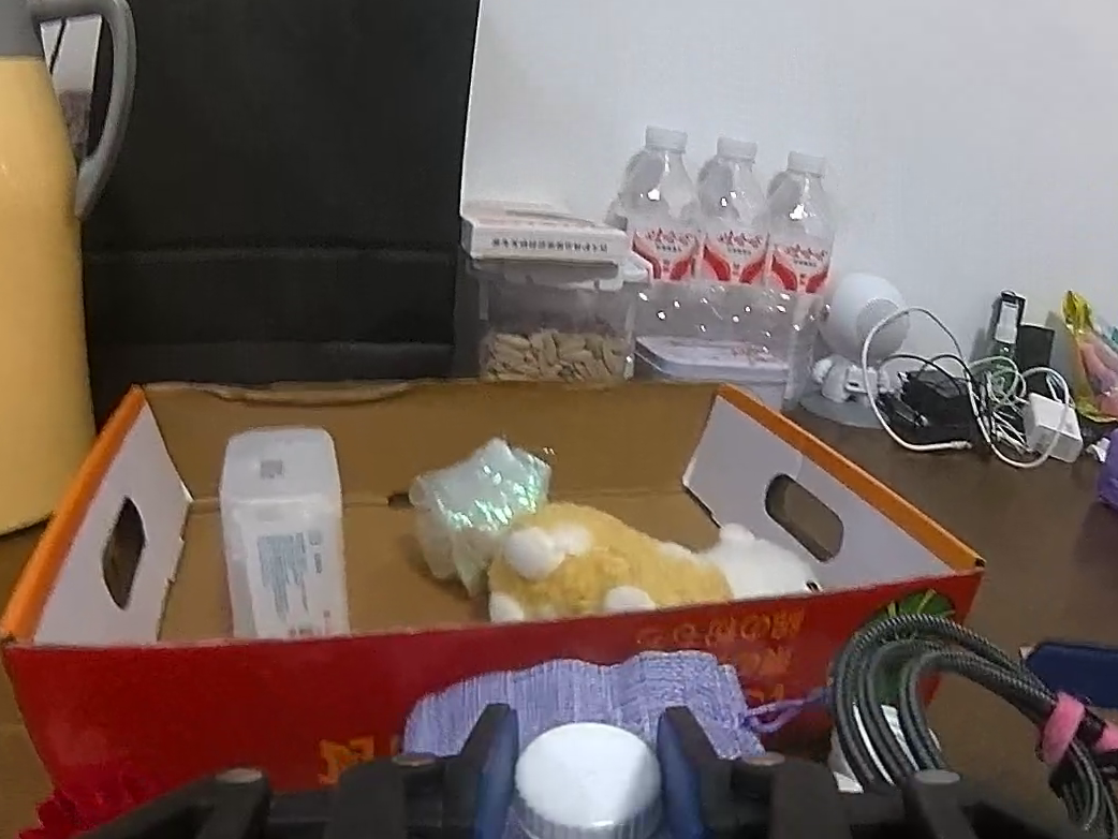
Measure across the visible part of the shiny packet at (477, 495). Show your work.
Real size ≈ 6.5 cm
Edges: (427, 566), (512, 447)
Size in the image = √((512 − 427)² + (566 − 447)²) = 146 px
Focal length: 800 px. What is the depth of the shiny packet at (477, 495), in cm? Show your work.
Depth = focal length × real size / size in the image = 800 × 6.5 / 146 = 35.6 cm
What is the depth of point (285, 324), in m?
0.48
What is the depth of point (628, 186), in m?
0.60
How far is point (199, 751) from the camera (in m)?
0.20
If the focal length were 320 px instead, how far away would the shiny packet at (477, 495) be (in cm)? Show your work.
Depth = focal length × real size / size in the image = 320 × 6.5 / 146 = 14.2 cm
